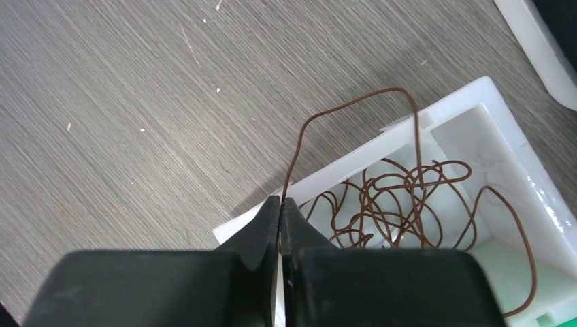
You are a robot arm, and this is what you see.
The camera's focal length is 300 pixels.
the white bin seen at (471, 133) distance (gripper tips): 11 centimeters.
